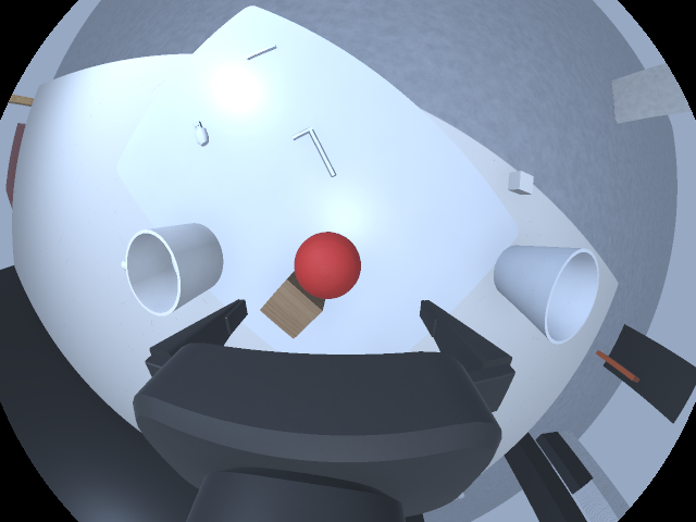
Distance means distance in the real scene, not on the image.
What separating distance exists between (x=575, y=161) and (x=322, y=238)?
5.237 ft

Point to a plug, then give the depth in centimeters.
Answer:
[201, 134], 18.6 centimeters

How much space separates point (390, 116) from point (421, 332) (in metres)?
0.228

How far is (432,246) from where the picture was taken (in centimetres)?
22.3

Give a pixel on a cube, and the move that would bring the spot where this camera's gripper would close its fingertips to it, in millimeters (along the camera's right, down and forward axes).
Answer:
(293, 307), offset (-37, 13, 66)

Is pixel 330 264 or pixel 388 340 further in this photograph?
pixel 388 340

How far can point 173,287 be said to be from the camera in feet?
0.678

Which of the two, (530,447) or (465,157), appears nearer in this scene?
(465,157)

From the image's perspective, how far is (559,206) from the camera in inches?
34.12

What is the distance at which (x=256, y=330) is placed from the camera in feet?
0.792

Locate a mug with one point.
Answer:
[159,270]

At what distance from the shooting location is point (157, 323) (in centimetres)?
24.4

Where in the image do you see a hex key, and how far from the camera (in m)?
(319, 148), 0.199 m

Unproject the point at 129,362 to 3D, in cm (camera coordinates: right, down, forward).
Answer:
(-39.9, 18.6, 26.4)

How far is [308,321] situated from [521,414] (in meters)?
0.448

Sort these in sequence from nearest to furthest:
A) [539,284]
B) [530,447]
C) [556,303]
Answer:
[539,284]
[556,303]
[530,447]

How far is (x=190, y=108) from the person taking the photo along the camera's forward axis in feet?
0.615

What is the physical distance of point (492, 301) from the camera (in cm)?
23.7

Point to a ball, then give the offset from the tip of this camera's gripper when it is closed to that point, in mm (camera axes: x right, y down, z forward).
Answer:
(327, 265), offset (-5, -23, 42)

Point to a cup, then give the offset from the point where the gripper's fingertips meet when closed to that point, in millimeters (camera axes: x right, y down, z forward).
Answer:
[537, 281], offset (166, -10, 21)

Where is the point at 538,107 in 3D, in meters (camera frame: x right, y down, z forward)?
(1.024, -0.826, 0.755)

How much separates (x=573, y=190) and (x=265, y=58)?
154.4cm

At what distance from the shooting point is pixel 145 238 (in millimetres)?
161
